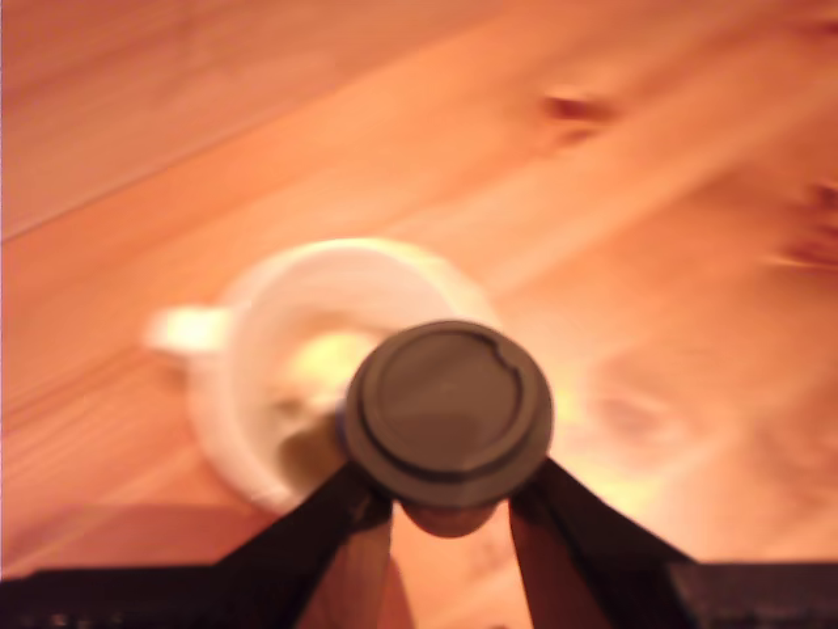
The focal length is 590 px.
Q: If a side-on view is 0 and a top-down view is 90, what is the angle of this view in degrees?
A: 71
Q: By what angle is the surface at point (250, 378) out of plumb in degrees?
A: 7
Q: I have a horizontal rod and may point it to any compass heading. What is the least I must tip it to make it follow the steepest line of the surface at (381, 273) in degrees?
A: 74
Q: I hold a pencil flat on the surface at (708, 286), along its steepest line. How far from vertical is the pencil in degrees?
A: 90
